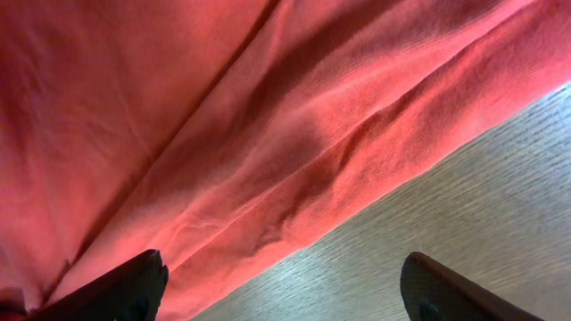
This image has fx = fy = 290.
- tool-frame move to the red fabric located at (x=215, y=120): 0.029 m to the left, 0.035 m up and 0.046 m forward.
